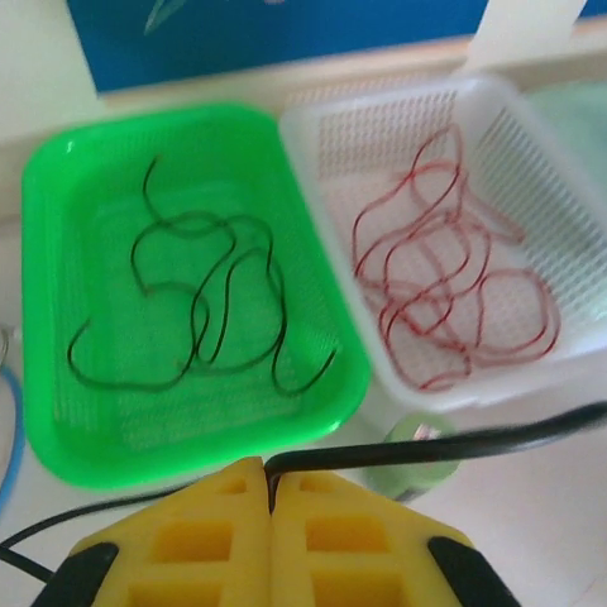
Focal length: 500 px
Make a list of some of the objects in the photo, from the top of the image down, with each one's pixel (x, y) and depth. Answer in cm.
- red wire: [433, 213], 57.2 cm
- thin black wire: [187, 224], 56.8 cm
- green plastic basket: [292, 369], 48.2 cm
- green tape roll: [402, 483], 35.1 cm

